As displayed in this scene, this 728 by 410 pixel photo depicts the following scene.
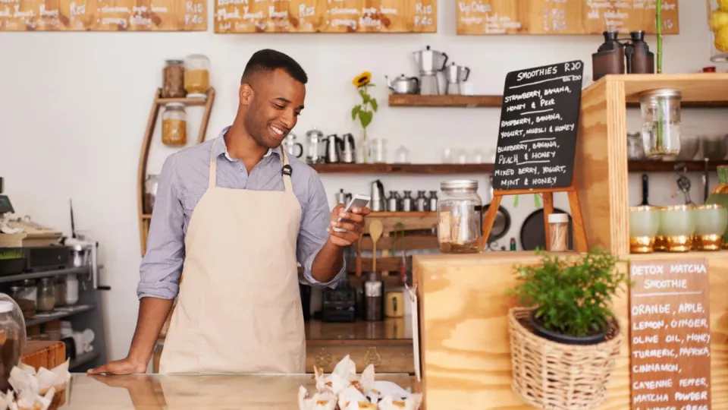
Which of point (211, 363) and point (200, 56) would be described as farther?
point (200, 56)

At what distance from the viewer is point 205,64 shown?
162 inches

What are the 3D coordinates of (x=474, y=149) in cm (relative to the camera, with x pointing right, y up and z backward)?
(68, 34, -416)

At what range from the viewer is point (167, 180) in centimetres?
217

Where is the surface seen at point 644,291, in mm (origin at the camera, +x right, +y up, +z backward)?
(539, -166, -1310)

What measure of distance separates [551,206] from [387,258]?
2474mm

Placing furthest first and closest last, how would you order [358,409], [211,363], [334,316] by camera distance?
[334,316] > [211,363] > [358,409]

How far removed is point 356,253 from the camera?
412cm

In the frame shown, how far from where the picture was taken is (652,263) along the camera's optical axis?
1.31m

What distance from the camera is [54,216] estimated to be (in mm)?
4195

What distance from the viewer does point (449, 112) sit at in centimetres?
420

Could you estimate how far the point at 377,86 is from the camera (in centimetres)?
419

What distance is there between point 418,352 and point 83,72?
11.7ft

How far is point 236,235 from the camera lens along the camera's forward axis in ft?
6.94

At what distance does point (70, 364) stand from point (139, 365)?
2064 millimetres

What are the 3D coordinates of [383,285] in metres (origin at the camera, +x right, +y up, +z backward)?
(0.11, -0.48, -4.01)

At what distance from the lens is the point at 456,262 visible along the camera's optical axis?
4.30 ft

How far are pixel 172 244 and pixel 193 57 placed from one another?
2.21 meters

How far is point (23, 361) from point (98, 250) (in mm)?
2804

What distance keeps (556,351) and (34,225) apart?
3466mm

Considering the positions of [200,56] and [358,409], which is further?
[200,56]

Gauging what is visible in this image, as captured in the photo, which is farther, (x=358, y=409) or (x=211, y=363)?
(x=211, y=363)

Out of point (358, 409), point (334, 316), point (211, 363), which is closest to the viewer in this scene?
point (358, 409)
